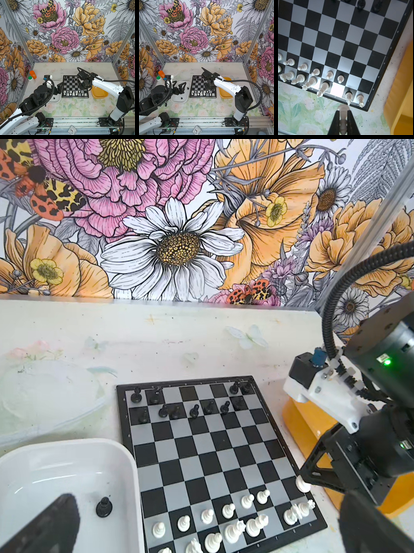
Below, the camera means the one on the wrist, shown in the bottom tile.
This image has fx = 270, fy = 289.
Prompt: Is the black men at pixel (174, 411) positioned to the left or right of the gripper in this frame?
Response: left

